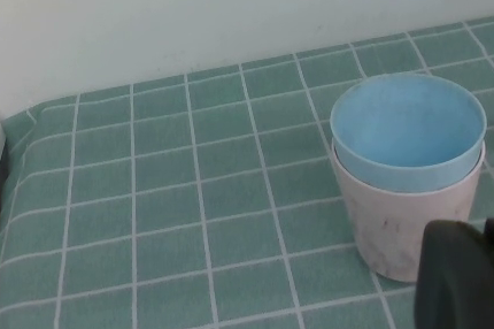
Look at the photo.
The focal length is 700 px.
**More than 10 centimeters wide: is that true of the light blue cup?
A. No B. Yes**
A

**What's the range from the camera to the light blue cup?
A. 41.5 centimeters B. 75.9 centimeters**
A

